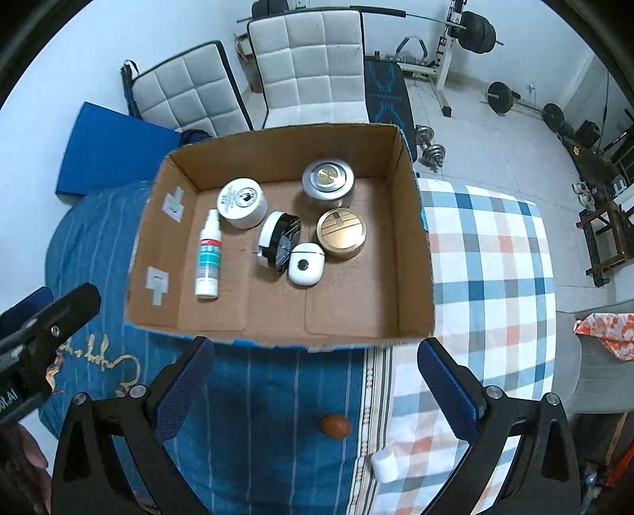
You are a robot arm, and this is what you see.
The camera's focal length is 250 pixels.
Give an estimate of the distance between the cardboard box at (375, 297) and the plaid sheet at (494, 285).
Approximately 0.190 m
Quick one: the plaid sheet at (494, 285) or the brown nut-like ball, which is farther out from the camera?
The plaid sheet
Wider than 0.027 m? I mean the silver-lidded jar.
Yes
Find the depth of the silver-lidded jar.
Approximately 0.297 m
Let me know the depth of the cardboard box.
Approximately 0.306 m
